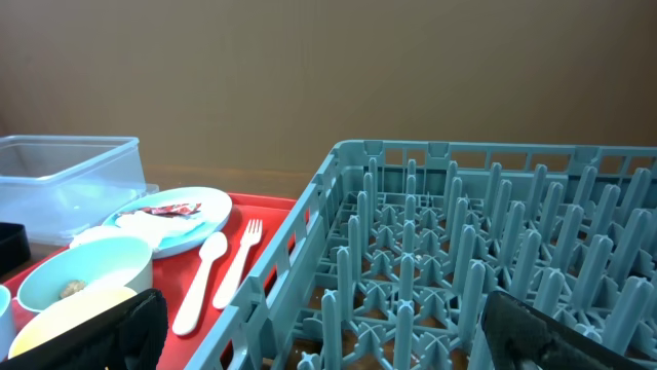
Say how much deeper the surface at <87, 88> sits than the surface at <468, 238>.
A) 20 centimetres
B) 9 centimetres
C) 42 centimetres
C) 42 centimetres

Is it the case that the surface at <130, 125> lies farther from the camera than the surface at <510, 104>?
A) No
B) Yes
B) Yes

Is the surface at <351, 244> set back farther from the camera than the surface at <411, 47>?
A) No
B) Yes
A) No

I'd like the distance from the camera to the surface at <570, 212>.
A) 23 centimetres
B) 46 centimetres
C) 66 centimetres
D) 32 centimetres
D) 32 centimetres

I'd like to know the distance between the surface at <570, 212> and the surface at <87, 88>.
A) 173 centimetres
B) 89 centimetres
B) 89 centimetres

